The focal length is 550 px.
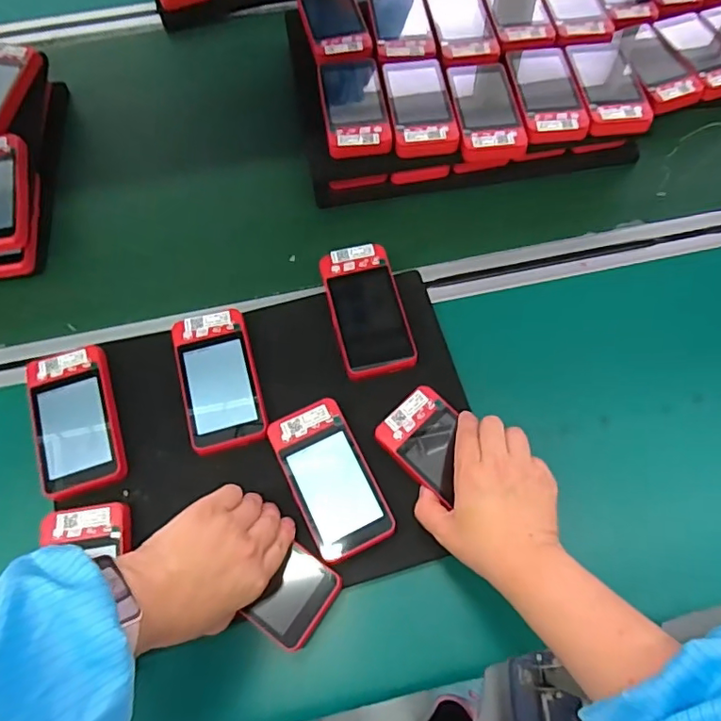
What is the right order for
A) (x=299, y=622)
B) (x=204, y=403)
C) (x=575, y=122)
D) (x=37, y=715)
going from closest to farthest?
(x=37, y=715) → (x=299, y=622) → (x=204, y=403) → (x=575, y=122)

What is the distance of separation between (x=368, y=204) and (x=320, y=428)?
0.249 m

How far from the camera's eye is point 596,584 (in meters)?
0.325

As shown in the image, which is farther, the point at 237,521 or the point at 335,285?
the point at 335,285

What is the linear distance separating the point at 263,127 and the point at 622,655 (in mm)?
667

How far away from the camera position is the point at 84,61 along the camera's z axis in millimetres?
624

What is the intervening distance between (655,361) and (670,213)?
0.164 m

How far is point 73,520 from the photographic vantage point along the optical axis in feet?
1.375

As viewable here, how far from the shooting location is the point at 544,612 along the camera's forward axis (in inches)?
13.00

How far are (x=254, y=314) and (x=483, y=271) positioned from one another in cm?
22.2

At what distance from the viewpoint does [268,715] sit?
0.409 meters

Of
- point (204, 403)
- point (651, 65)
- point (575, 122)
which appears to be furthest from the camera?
point (651, 65)

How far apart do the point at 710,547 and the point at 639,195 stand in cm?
34.7

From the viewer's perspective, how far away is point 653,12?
621mm

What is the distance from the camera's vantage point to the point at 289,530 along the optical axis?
407 mm

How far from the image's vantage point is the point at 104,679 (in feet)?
0.813

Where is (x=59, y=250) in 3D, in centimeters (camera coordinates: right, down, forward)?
(-29.6, -10.8, 53.9)

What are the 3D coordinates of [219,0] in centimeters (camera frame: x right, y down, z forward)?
(-17.0, -43.3, 65.8)

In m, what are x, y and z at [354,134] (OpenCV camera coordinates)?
(-0.005, -0.215, 0.520)

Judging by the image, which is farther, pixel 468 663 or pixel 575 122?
pixel 575 122

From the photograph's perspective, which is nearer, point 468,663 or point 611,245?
point 468,663

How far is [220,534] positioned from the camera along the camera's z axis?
1.132 feet

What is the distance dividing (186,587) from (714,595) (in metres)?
0.384
